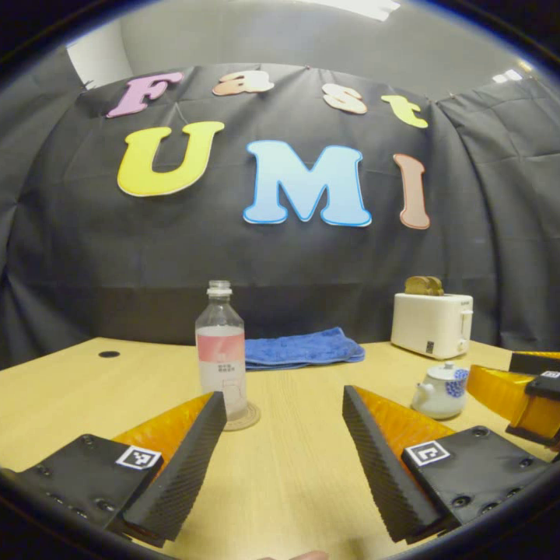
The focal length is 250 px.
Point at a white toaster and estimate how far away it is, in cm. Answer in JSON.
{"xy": [433, 317], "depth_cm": 49.5}
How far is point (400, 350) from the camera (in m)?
0.611
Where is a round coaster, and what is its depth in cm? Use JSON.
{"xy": [246, 421], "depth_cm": 29.5}
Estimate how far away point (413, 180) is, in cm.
71.5
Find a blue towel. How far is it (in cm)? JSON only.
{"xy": [285, 352], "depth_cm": 56.4}
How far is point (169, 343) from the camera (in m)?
0.645
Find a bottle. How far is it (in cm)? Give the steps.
Position in the image: (218, 321)
Endpoints: (197, 350), (244, 349)
Apparent size = √((244 − 197)² + (350 − 349)²) = 47 px
Physical size ≈ 6.0 cm
Distance = focal length × physical size / apparent size = 250 × 6.0 / 47 = 31.9 cm
